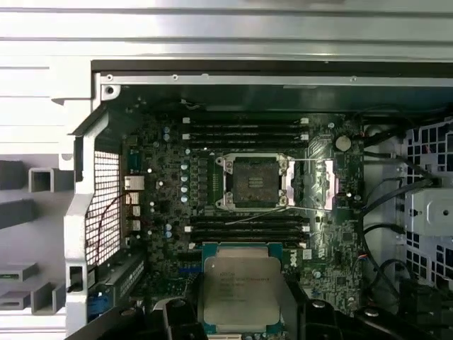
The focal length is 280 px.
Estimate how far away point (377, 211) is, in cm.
38.4
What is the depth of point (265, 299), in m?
0.155
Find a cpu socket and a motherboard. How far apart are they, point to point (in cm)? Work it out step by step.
Cpu socket: at (257, 178), depth ≈ 36.5 cm
Motherboard: at (250, 195), depth ≈ 36.5 cm
Gap in the image plane ≈ 2.3 cm
Depth gap = 36.5 - 36.5 = 0.0 cm
Straight-line distance = √(gap in the image plane² + depth gap²) = √(2.3² + 0.0²) = 2.3 cm
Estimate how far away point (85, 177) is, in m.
0.228
